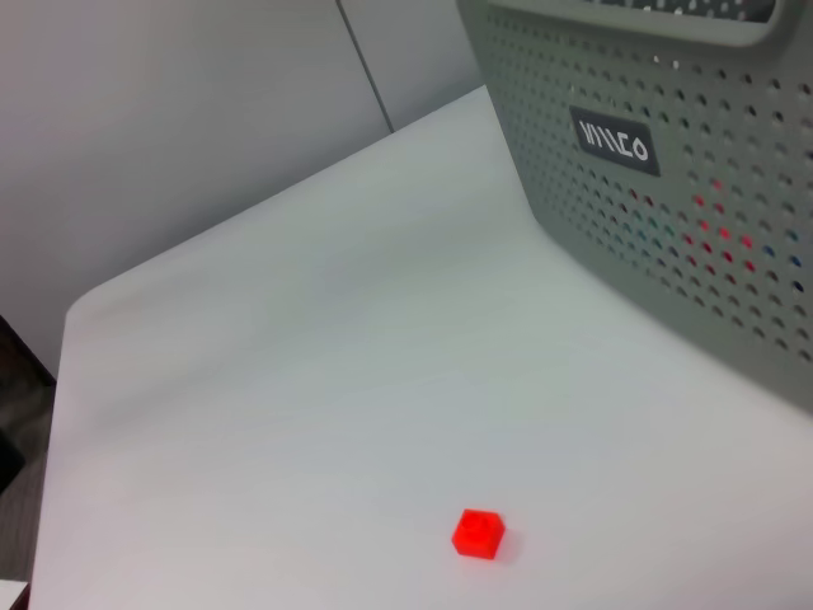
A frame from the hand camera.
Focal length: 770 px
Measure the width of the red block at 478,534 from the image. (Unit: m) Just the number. 0.020
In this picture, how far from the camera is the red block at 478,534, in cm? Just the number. 30.1
